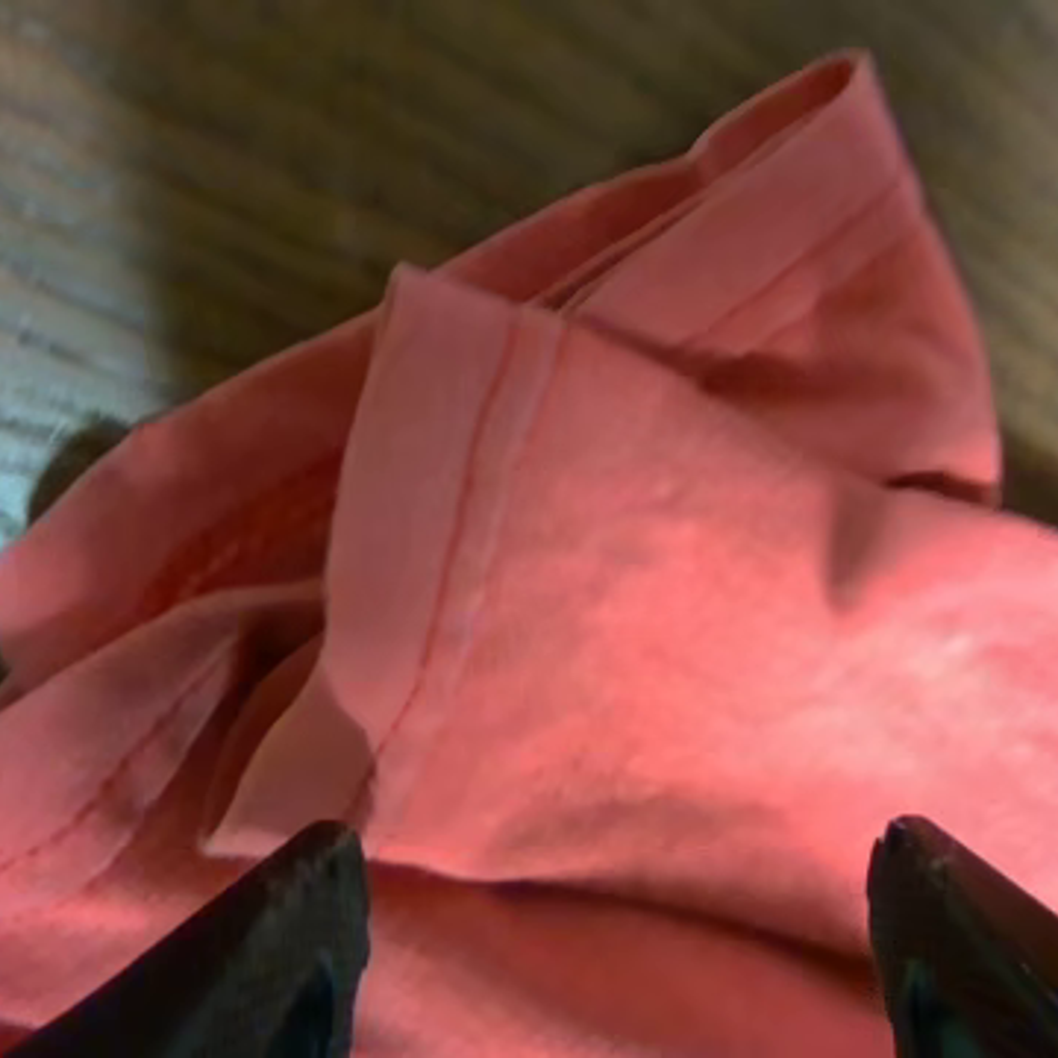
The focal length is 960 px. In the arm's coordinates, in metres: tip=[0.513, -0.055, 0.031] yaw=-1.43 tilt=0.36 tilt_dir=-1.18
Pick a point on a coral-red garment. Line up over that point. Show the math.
Coral-red garment: pixel (512, 592)
Going straight down, the gripper lands at: (533, 715)
Error right in the picture ≈ -0.003 m
Error up in the picture ≈ 0.018 m
Picture right, in the arm's axes = (cos(yaw), sin(yaw)) = (cos(-1.43), sin(-1.43)) = (0.140, -0.990)
Picture up, in the arm's axes = (-sin(yaw), cos(yaw)) = (0.990, 0.140)
Move = error right × picture right + error up × picture up = -0.003 × (0.140, -0.990) + 0.018 × (0.990, 0.140) = (0.017, 0.005) m
Goal = tip + move = (0.513, -0.055) + (0.017, 0.005) = (0.530, -0.050) m
Distance to move = √(0.017² + 0.005²) = 0.018 m
Lined up before the move (within 0.02 m)? 0.018 < 0.02, so yes
